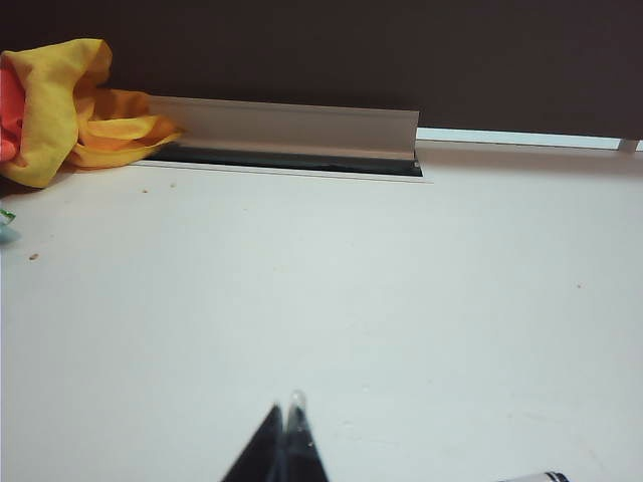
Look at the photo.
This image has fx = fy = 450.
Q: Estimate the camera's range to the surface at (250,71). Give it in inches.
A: about 24.7 inches
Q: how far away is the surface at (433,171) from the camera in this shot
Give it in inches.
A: about 23.0 inches
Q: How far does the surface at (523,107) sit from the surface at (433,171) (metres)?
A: about 0.178 metres
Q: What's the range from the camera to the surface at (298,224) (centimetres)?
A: about 45.4 centimetres
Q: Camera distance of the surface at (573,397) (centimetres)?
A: about 28.2 centimetres
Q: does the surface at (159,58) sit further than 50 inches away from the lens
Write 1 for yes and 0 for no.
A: 0
